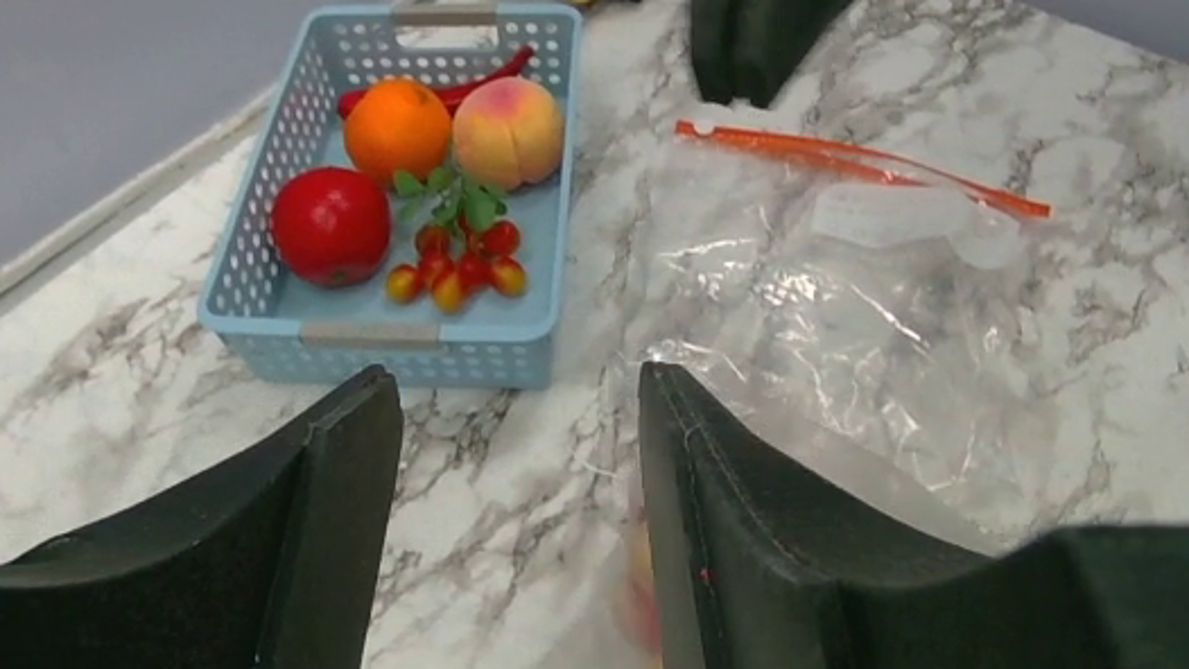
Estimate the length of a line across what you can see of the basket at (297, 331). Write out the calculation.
Physical size ≈ 22.3 cm
Opposite edges: (242, 183), (567, 201)
Apparent size = √((567 - 242)² + (201 - 183)²) = 325 px
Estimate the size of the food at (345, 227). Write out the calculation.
Physical size ≈ 7.6 cm
Opposite edges: (270, 227), (389, 227)
Apparent size = 389 - 270 = 119 px
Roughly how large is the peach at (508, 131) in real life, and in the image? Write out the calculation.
Physical size ≈ 7.7 cm
Opposite edges: (508, 77), (508, 188)
Apparent size = 188 - 77 = 111 px
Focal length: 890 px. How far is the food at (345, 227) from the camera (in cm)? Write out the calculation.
Distance from the camera = focal length · physical size / apparent size = 890 · 7.6 / 119 = 56.8 cm
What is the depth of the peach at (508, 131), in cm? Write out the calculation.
Distance from the camera = focal length · physical size / apparent size = 890 · 7.7 / 111 = 61.7 cm
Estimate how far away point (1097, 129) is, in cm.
67.0
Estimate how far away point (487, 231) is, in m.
0.586
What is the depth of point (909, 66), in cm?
72.2
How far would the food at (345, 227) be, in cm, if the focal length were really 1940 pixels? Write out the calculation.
Distance from the camera = focal length · physical size / apparent size = 1940 · 7.6 / 119 = 123.9 cm
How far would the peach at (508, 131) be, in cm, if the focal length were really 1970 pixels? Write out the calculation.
Distance from the camera = focal length · physical size / apparent size = 1970 · 7.7 / 111 = 136.7 cm
